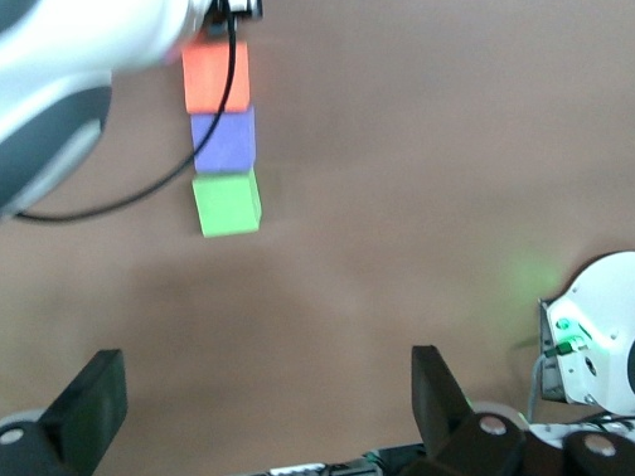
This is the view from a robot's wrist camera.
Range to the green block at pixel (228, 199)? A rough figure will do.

Approximately 50cm.

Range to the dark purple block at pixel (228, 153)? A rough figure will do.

Approximately 49cm.

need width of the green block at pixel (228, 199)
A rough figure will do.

Approximately 6cm.

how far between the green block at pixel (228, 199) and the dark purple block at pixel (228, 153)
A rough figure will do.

Approximately 5cm.

